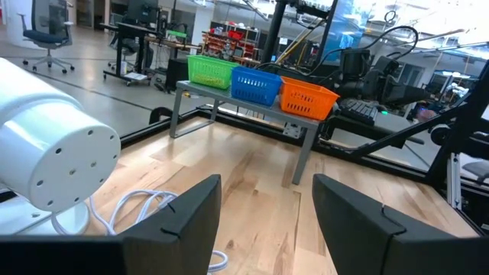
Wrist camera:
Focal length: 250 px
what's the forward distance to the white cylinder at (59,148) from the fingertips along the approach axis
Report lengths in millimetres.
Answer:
88 millimetres
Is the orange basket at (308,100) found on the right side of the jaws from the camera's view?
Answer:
yep
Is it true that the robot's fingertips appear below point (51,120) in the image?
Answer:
yep
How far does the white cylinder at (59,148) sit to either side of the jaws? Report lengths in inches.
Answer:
left: 6.4 inches
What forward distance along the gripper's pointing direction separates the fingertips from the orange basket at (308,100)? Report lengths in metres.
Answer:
0.404 metres
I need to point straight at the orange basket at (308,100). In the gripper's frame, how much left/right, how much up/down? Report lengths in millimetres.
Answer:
right: 114 millimetres; down: 41 millimetres
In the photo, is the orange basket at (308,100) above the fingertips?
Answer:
yep
